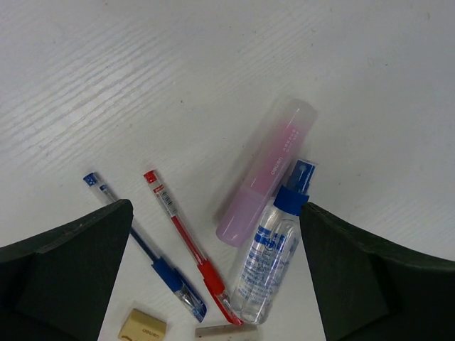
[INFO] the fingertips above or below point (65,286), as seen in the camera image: above
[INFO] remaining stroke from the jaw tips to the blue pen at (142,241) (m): 0.014
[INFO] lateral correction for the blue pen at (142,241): left
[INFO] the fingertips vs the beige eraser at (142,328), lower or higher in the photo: higher
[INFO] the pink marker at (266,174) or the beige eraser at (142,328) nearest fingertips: pink marker
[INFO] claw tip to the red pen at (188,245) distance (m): 0.078
